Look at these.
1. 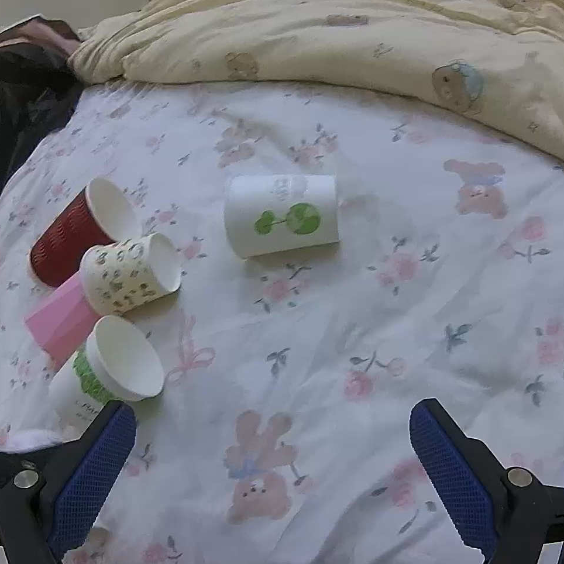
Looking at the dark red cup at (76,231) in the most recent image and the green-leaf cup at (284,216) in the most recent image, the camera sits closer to the green-leaf cup.
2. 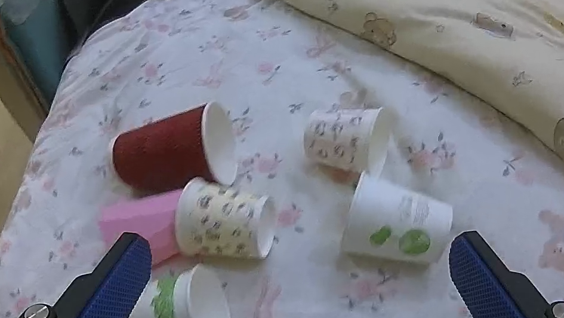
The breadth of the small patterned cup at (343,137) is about 6.1 centimeters.
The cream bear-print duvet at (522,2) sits 42.7 centimeters from the camera.
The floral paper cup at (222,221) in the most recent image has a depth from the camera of 28.6 centimeters.
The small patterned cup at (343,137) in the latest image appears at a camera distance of 34.1 centimeters.
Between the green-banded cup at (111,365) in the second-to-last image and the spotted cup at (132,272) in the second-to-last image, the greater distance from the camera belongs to the spotted cup.
